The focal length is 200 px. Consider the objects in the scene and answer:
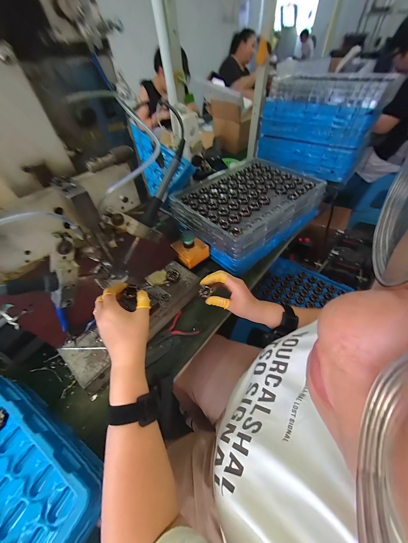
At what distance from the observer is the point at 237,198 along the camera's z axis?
1.809 ft

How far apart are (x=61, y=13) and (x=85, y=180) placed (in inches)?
6.13

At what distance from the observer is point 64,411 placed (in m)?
0.353

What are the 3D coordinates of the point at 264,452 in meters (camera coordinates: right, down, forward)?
(0.063, 0.190, 0.210)

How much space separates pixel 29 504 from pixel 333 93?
112.1 centimetres

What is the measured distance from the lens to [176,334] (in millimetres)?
429

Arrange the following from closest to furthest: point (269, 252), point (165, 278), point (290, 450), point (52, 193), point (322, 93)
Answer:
point (290, 450), point (52, 193), point (165, 278), point (269, 252), point (322, 93)

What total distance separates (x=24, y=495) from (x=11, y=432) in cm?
8.3

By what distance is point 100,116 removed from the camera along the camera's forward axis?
0.263 metres

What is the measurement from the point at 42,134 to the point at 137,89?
1.918 meters

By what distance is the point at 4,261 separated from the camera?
0.711 ft

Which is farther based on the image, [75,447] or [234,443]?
[75,447]

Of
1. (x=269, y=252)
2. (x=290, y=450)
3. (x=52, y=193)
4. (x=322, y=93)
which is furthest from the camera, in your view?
(x=322, y=93)

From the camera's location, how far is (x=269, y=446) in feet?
0.697

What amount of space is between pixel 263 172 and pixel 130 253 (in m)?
0.537

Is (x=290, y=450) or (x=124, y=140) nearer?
(x=290, y=450)

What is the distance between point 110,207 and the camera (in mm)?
265

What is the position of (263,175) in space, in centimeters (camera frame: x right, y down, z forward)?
(18.6, -30.1, 63.0)

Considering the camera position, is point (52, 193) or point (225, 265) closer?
point (52, 193)

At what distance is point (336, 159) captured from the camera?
0.716m

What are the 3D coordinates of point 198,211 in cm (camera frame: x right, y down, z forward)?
(-1.4, -15.6, 52.2)

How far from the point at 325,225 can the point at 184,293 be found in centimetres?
118.5

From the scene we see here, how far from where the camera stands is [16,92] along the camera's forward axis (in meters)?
0.183
